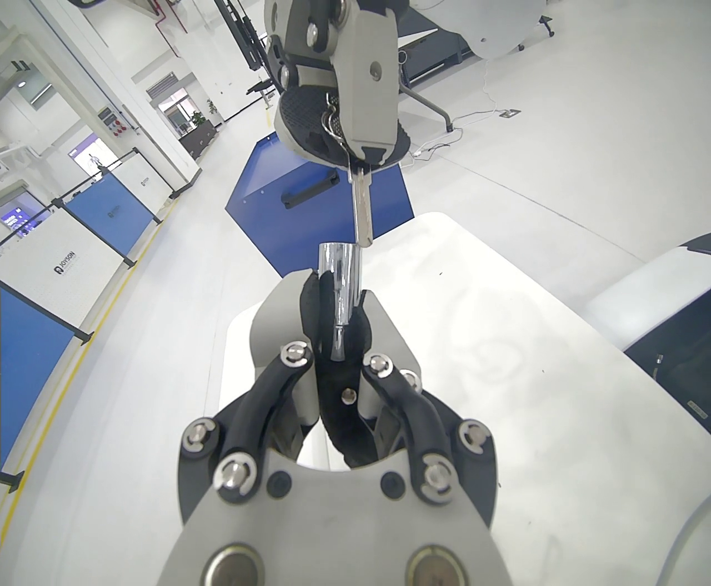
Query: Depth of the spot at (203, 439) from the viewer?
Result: The distance between the lens and the spot at (203, 439) is 0.069 meters.
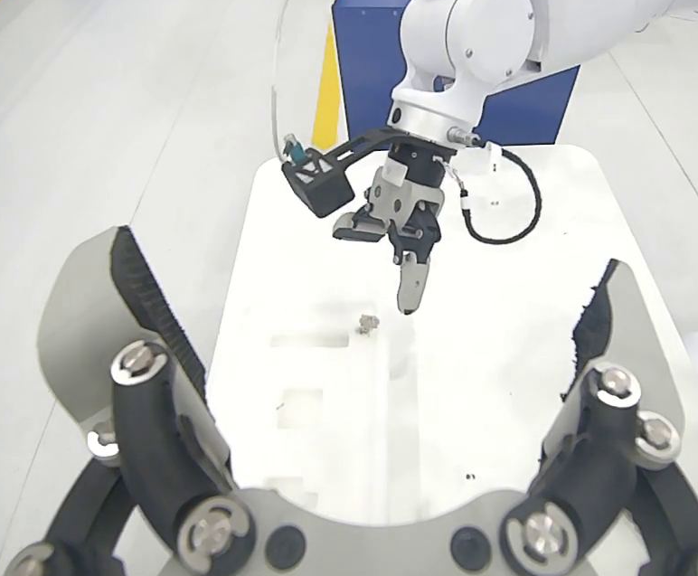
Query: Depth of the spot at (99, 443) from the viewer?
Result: The distance between the lens and the spot at (99, 443) is 0.089 meters.
